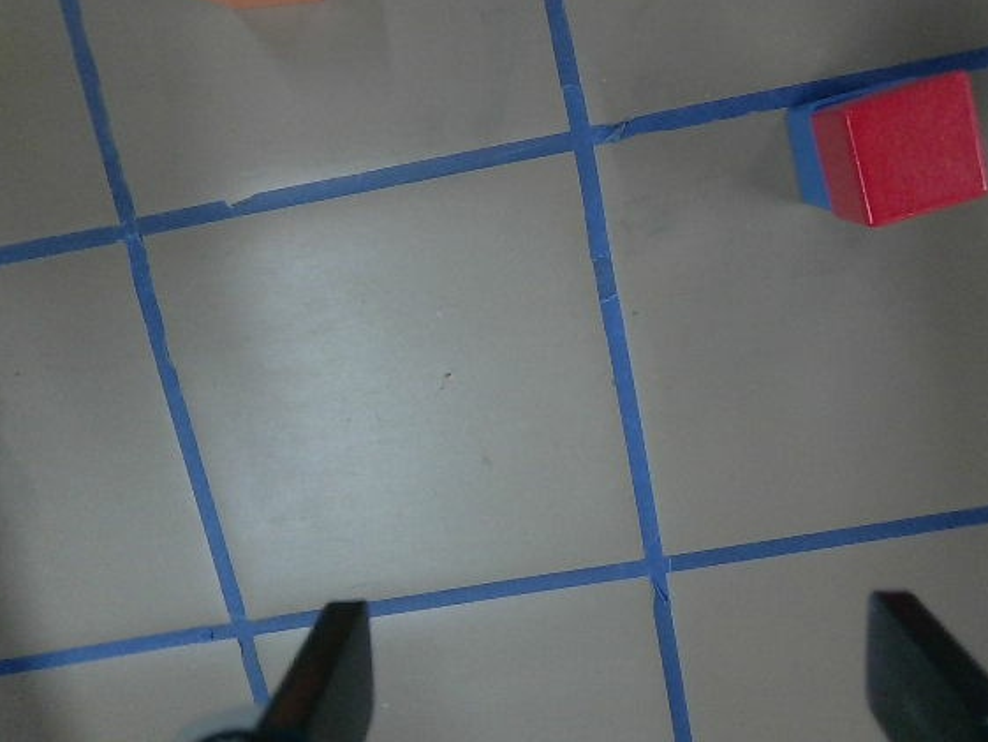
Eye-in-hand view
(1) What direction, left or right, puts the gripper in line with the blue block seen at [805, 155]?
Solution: right
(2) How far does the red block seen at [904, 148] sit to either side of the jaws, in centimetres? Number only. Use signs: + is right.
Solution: +12.5
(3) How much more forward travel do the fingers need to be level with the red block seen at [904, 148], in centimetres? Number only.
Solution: 17.3
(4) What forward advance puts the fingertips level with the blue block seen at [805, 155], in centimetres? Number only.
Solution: 24.3
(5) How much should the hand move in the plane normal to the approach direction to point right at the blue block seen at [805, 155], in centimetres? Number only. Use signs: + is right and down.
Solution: (+10.7, -10.9)
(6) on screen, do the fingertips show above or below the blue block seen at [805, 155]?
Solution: below
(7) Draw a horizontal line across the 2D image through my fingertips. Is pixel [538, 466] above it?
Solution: yes
